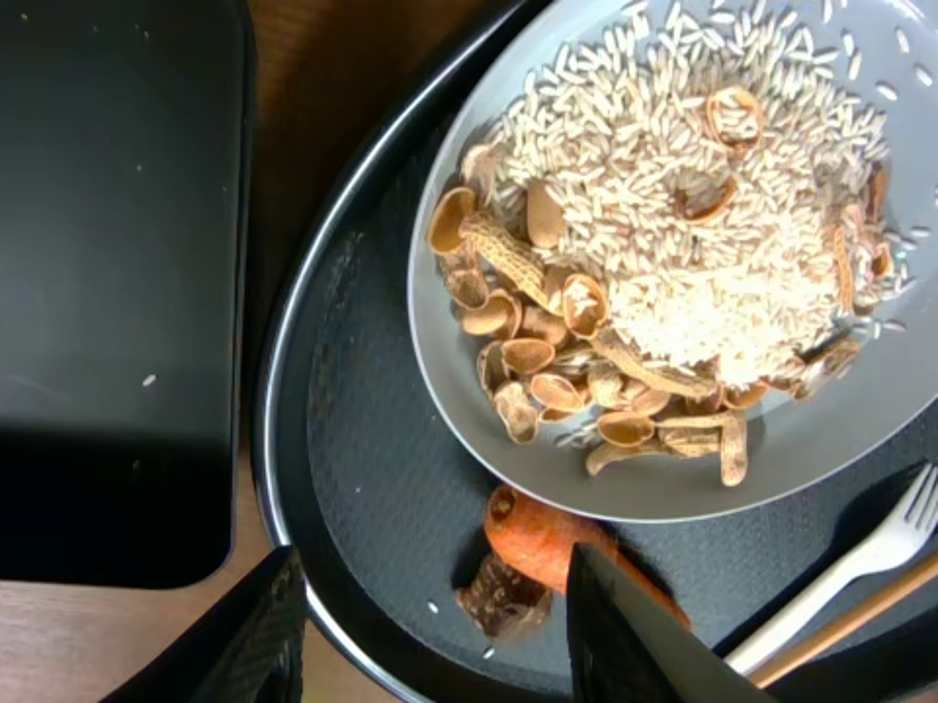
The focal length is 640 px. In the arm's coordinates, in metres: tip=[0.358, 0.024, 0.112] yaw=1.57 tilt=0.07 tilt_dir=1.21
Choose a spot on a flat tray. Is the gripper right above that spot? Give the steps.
Flat tray: pixel (10, 274)
Where the gripper would land: (420, 312)
Offset right in the picture ≈ -0.124 m
Offset up in the picture ≈ 0.006 m
Picture right, in the arm's axes = (cos(yaw), sin(yaw)) = (cos(1.57), sin(1.57)) = (0.001, 1.000)
Picture up, in the arm's axes = (-sin(yaw), cos(yaw)) = (-1.000, 0.001)
Move = offset right * picture right + offset up * picture up = -0.124 * (0.001, 1.000) + 0.006 * (-1.000, 0.001) = (-0.006, -0.124) m
New position = tip + move = (0.358, 0.024) + (-0.006, -0.124) = (0.352, -0.100) m
Distance to move = sqrt((-0.006)^2 + (-0.124)^2) = 0.124 m
Lined up (within 0.02 m)? 0.124 >= 0.02, so no
